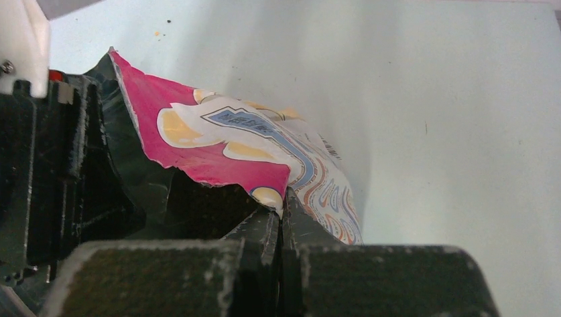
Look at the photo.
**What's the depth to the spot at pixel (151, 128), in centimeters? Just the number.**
14.9

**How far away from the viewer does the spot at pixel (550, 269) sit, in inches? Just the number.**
14.5

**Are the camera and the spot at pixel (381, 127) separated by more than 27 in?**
nope

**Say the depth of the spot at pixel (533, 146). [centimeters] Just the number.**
44.0

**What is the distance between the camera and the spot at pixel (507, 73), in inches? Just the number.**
19.7

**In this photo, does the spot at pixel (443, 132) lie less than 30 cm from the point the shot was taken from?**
nope

